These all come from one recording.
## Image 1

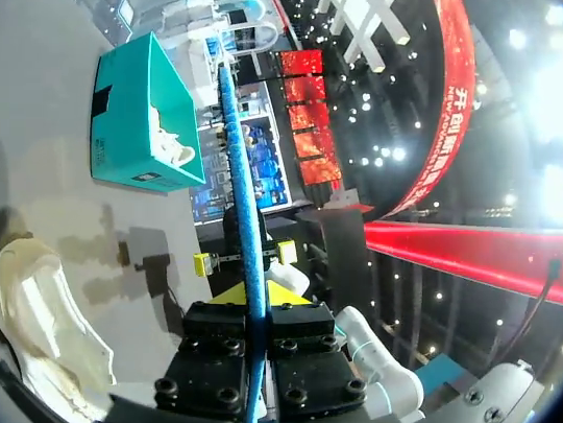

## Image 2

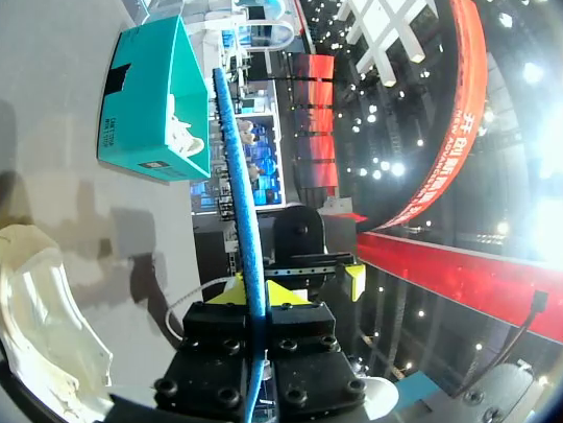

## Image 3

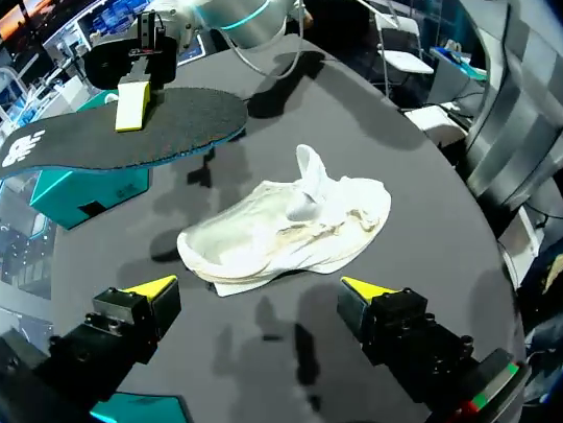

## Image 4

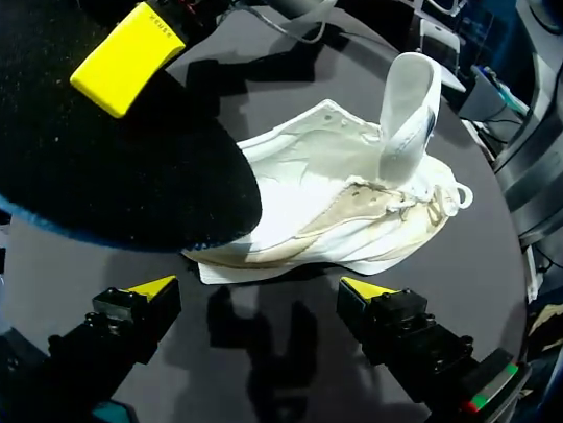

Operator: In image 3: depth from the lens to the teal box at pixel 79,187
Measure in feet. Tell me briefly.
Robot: Depth: 1.0 ft.
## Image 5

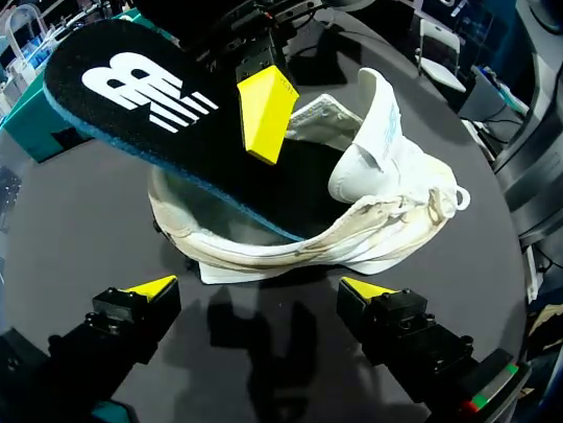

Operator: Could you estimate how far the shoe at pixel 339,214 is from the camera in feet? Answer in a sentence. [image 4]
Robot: It's 0.4 ft away.
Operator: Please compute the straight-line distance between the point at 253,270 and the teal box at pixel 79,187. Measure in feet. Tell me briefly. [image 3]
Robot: Estimated: 1.3 ft.
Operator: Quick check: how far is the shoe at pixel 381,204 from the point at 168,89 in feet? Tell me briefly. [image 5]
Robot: approx 0.4 ft
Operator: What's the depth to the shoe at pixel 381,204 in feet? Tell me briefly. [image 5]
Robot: 0.4 ft or so.
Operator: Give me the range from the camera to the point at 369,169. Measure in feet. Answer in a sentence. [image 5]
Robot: That's 0.3 ft.
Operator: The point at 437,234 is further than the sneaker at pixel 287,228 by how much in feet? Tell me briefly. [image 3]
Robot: Close to 0.3 ft.
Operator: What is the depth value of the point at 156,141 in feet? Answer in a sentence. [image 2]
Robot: That's 0.9 ft.
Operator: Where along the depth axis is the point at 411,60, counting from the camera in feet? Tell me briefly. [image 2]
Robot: 12.1 ft, roughly.
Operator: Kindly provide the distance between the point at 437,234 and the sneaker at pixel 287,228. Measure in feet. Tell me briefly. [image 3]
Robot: roughly 0.9 ft
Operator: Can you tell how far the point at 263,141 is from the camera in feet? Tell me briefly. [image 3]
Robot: Close to 1.4 ft.
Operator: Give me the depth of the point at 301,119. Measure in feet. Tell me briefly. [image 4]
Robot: About 0.4 ft.
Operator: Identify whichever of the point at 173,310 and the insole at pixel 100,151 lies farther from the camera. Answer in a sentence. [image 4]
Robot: It's the point at 173,310.
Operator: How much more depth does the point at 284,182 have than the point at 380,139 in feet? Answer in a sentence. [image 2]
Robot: My estimate is 3.9 ft.
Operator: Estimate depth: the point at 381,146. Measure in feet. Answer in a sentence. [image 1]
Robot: The point at 381,146 sits about 17.3 ft away.
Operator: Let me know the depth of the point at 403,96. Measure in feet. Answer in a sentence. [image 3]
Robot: Its depth is about 5.2 ft.
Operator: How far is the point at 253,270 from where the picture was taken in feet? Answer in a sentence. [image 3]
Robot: The camera is 0.8 ft from the point at 253,270.
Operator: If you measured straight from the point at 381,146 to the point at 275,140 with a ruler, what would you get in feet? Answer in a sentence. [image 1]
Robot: The distance is about 10.0 ft.
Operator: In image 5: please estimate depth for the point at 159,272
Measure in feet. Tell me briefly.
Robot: Maybe 0.6 ft.
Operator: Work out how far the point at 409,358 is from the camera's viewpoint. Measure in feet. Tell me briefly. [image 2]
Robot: Close to 14.2 ft.
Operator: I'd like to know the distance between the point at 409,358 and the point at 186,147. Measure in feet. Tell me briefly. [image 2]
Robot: 22.7 ft
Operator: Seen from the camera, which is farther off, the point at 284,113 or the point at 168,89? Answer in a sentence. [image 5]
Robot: The point at 284,113 is the farther one.
